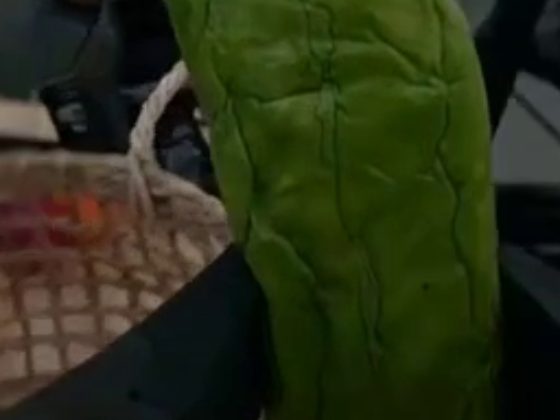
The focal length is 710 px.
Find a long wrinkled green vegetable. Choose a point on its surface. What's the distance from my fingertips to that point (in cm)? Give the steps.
Where the fingertips would meet: pixel (385, 281), depth ≈ 11.0 cm
Long wrinkled green vegetable: pixel (322, 29), depth ≈ 8.4 cm
Ahead = object depth - fingertip depth = 8.4 - 11.0 = -2.6 cm
Right of the fingertips ≈ -1.0 cm
Down from the fingertips ≈ -3.4 cm
Straight-line distance = sqrt(ahead^2 + right^2 + down^2) = sqrt((-2.6)^2 + (-1.0)^2 + (-3.4)^2) = 4.4 cm
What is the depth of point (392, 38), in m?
0.083
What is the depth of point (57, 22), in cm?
259.4
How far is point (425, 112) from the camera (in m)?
0.084
